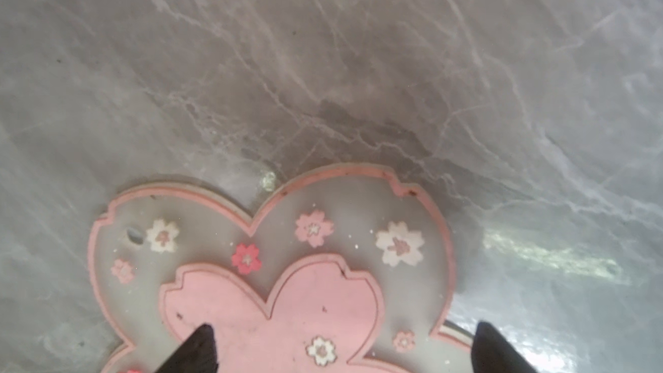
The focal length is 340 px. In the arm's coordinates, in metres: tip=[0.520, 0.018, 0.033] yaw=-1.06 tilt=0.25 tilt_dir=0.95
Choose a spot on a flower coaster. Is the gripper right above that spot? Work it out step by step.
Flower coaster: at (318, 283)
Going straight down, the gripper lands at: (347, 305)
Offset right in the image ≈ -0.010 m
Offset up in the image ≈ 0.007 m
Image right, in the arm's axes = (cos(yaw), sin(yaw)) = (cos(-1.06), sin(-1.06)) = (0.489, -0.872)
Image up, in the arm's axes = (-sin(yaw), cos(yaw)) = (0.872, 0.489)
Move = offset right × image right + offset up × image up = -0.010 × (0.489, -0.872) + 0.007 × (0.872, 0.489) = (0.001, 0.012) m
Target = tip + move = (0.520, 0.018) + (0.001, 0.012) = (0.521, 0.030) m
Distance to move = √(0.001² + 0.012²) = 0.012 m
Lined up (within 0.02 m)? 0.012 < 0.02, so yes
